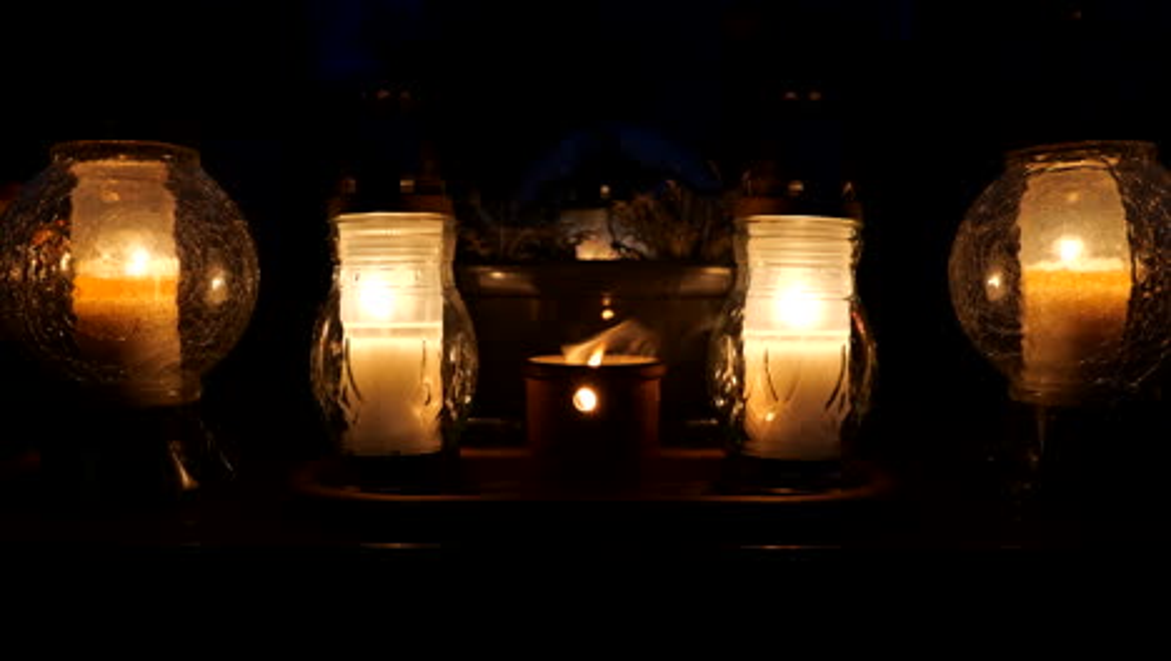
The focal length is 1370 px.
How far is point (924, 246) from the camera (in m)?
1.14
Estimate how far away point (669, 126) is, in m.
1.14
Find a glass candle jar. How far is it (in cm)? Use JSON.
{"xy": [394, 349], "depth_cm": 89.7}
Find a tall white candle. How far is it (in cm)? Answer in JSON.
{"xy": [394, 361], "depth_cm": 89.7}
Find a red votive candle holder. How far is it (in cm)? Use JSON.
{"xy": [591, 421], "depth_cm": 89.8}
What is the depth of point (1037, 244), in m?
0.92
